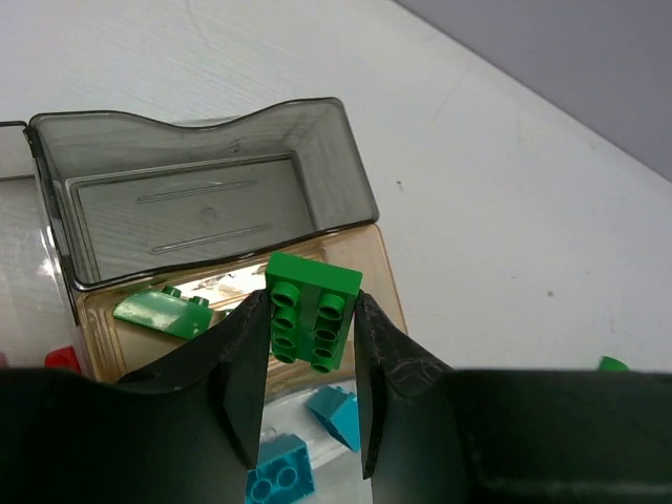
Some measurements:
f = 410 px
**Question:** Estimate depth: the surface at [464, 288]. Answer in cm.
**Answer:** 36.3 cm

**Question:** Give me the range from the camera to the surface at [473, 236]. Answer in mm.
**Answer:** 376 mm

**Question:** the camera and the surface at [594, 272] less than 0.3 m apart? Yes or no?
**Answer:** No

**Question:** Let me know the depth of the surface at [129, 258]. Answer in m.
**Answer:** 0.240 m

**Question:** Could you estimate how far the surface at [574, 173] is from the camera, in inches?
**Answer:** 18.3 in

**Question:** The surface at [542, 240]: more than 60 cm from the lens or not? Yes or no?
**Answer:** No

